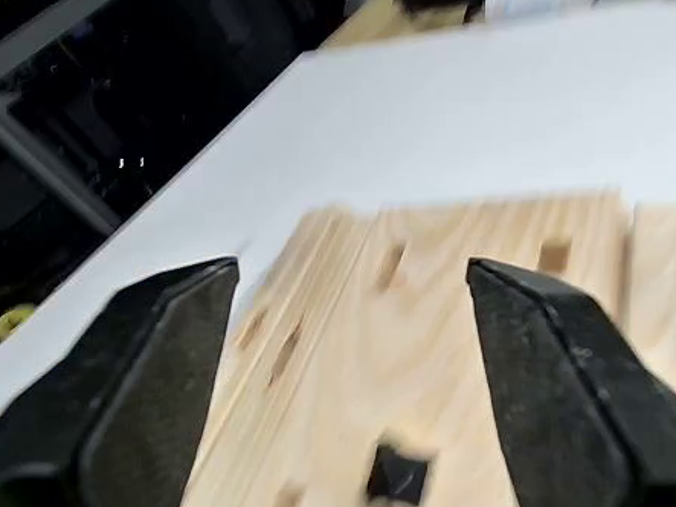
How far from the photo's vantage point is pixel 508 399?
8.0 cm

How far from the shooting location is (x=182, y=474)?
7.6 centimetres

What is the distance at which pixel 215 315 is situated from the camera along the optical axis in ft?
0.301

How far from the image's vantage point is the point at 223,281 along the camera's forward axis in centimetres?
9.4

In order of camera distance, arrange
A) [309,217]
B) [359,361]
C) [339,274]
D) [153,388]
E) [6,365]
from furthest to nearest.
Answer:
[6,365], [309,217], [339,274], [359,361], [153,388]

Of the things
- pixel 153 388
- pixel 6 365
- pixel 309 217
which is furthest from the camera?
pixel 6 365

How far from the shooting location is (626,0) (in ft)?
1.230

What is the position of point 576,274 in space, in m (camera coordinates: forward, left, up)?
(0.208, -0.108, -0.009)

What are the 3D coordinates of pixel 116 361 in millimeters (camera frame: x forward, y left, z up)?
(63, 29, -14)

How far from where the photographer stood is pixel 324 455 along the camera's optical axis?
20.9cm

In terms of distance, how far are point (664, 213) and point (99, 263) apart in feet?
1.726

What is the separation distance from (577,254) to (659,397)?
17.5 cm

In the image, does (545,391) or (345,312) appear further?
(345,312)

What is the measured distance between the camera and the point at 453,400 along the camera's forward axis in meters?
0.196

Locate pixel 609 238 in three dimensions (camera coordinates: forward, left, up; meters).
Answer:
(0.210, -0.125, 0.007)

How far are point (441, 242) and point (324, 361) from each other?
93mm

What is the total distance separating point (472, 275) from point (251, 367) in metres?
0.203

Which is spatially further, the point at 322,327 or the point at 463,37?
the point at 463,37

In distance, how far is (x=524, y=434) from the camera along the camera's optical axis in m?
0.074

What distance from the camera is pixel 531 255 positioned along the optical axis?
0.737ft

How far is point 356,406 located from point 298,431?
0.032m

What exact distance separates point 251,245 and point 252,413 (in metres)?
0.186
